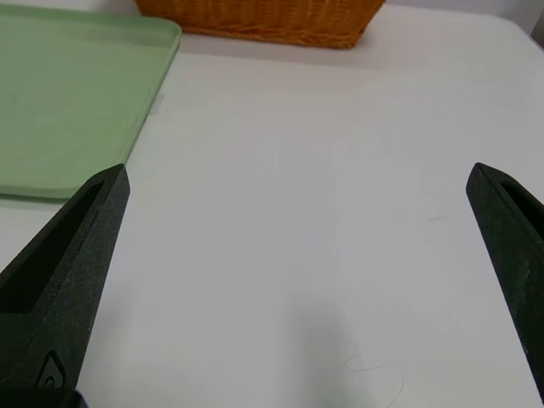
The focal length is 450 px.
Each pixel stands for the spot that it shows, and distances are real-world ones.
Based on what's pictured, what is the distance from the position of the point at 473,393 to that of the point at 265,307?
100 mm

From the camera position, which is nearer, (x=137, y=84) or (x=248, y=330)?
(x=248, y=330)

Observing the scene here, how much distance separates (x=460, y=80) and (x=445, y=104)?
58 mm

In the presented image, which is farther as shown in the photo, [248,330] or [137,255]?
[137,255]

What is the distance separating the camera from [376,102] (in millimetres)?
382

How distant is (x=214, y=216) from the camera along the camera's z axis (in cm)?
26.2

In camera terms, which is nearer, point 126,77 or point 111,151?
point 111,151

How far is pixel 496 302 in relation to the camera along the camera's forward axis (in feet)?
0.780

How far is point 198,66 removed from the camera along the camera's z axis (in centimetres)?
40.0

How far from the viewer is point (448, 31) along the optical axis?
0.528 m

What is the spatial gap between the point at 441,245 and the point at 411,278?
3.5 centimetres

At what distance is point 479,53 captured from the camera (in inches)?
19.08

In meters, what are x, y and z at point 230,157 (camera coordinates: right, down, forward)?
(-0.029, -0.032, 0.305)

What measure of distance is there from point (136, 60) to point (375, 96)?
0.706ft

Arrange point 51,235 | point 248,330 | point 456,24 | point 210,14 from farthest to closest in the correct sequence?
point 456,24 → point 210,14 → point 248,330 → point 51,235

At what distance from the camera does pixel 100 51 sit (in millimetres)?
400

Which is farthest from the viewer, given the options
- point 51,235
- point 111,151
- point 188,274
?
point 111,151

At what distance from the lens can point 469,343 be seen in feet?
0.714

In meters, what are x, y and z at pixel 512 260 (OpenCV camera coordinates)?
(0.052, 0.012, 0.098)

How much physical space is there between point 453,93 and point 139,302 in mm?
337

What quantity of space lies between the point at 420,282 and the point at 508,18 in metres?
0.507

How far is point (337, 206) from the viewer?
280 millimetres

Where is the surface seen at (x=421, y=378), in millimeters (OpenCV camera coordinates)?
(67, 78, 202)
